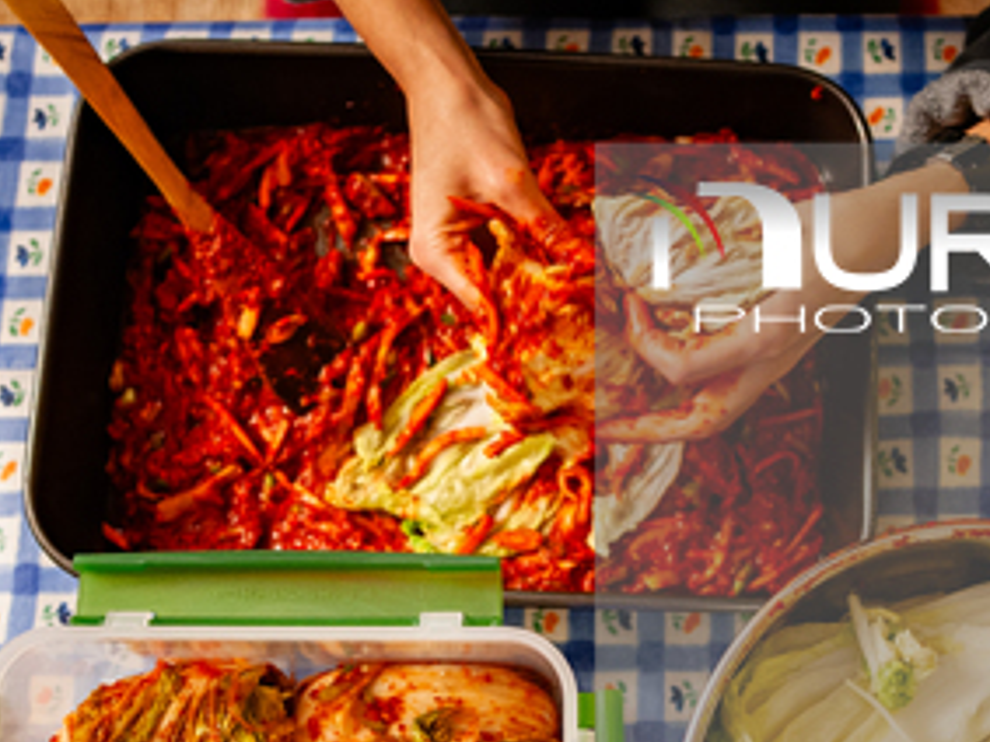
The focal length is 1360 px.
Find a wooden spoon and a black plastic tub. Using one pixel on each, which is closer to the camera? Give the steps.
Wooden spoon: pixel (78, 61), depth ≈ 59.4 cm
Black plastic tub: pixel (369, 96), depth ≈ 71.8 cm
Depths: 59.4 < 71.8
Closer to the camera: wooden spoon
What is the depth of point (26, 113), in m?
0.750
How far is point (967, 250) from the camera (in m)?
0.689
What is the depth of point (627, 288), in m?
0.653
